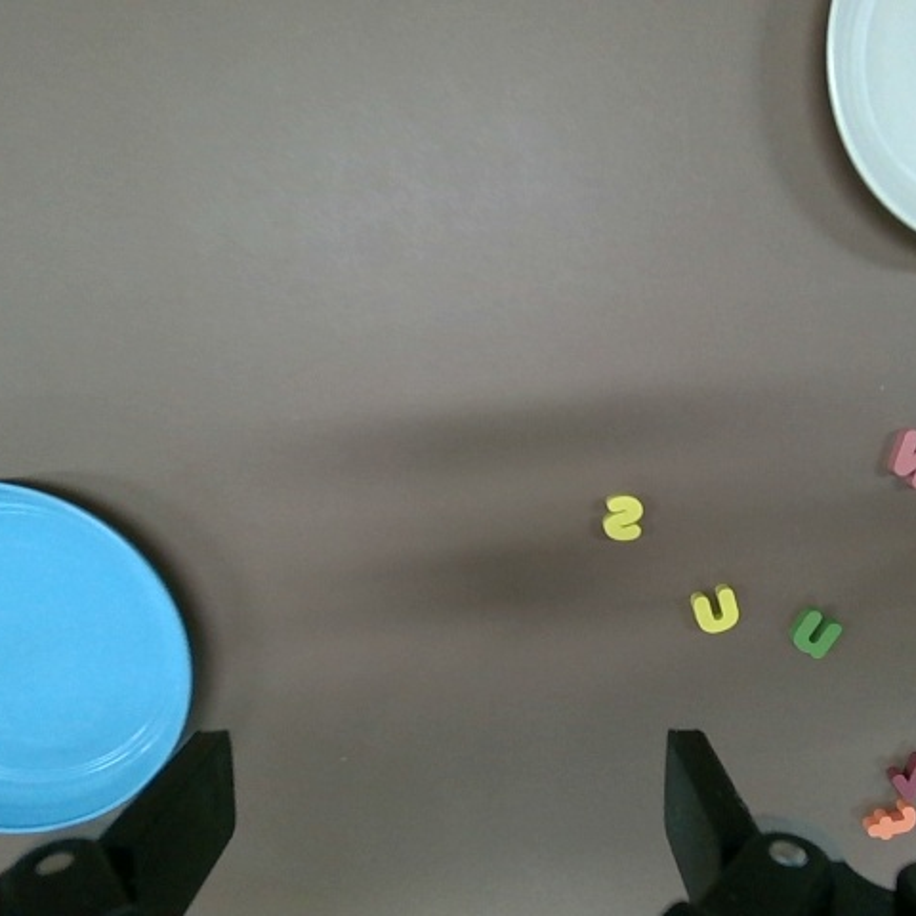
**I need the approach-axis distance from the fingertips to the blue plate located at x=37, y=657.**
23.2 cm

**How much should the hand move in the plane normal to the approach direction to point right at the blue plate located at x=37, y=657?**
24.2 cm to the left / 6.3 cm down

